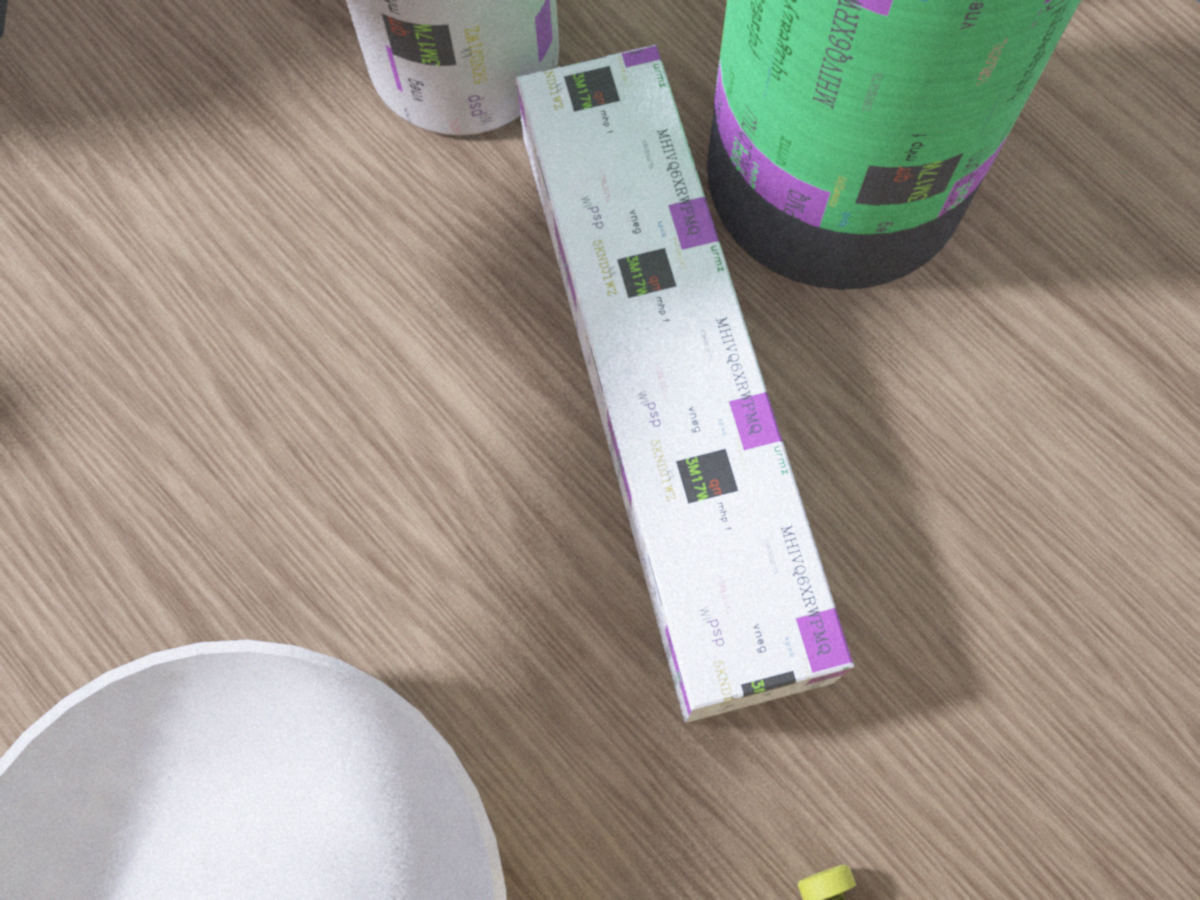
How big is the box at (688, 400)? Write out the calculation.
True size ≈ 20.2 cm
Endpoints: (594, 59), (770, 699)
Size in pixels = √((770 - 594)² + (699 - 59)²) = 664 px
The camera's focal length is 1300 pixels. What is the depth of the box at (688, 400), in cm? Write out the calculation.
Depth = focal length · true size / size in pixels = 1300 · 20.2 / 664 = 39.5 cm
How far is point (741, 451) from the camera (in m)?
0.37
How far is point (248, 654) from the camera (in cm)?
35.7
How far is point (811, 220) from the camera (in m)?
0.39
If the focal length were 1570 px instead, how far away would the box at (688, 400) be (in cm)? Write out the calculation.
Depth = focal length · true size / size in pixels = 1570 · 20.2 / 664 = 47.8 cm
